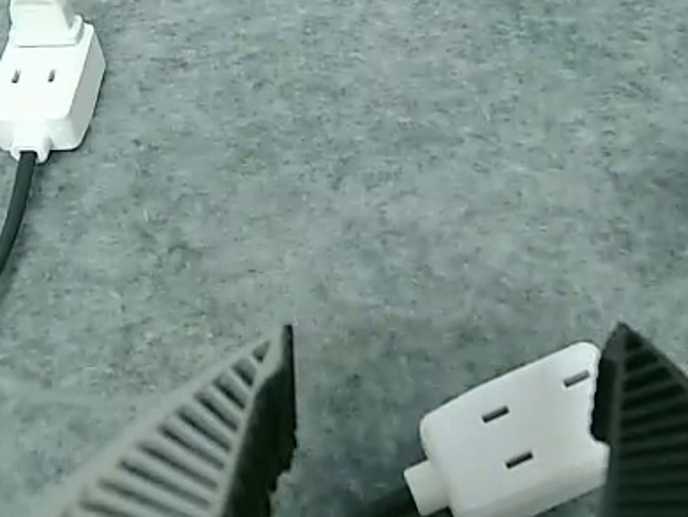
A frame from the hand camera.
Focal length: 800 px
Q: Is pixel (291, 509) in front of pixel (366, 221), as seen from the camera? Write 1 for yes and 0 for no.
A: 1
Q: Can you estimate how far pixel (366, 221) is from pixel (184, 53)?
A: Roughly 8.8 centimetres in a straight line.
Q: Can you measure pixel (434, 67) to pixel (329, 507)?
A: Approximately 13.8 centimetres.
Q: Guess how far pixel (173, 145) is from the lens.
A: Around 24.4 centimetres.
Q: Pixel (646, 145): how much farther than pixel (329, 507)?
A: That's about 4.6 centimetres.
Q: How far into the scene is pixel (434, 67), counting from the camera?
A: Estimated at 25.5 centimetres.
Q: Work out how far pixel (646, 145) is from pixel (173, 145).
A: I'd say 14.5 centimetres.
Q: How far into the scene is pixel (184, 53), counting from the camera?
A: 26.2 centimetres.
